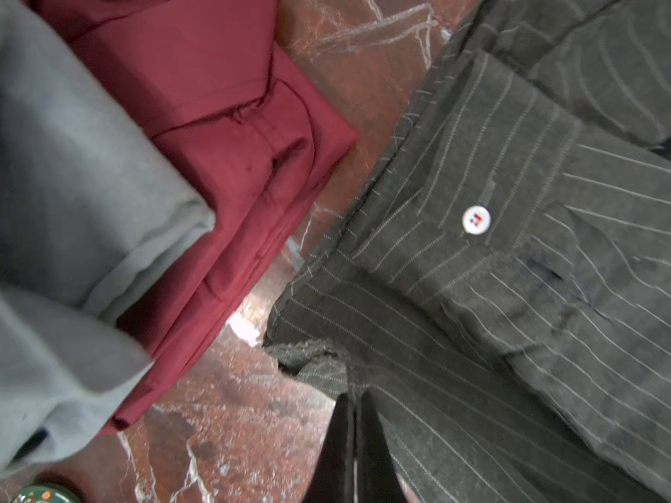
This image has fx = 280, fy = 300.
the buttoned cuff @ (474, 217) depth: 141 mm
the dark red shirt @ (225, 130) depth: 130 mm
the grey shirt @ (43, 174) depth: 109 mm
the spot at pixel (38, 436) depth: 159 mm
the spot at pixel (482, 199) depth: 139 mm
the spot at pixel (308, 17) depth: 143 mm
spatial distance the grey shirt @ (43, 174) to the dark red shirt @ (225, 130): 64 mm
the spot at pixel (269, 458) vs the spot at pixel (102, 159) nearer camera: The spot at pixel (102, 159)
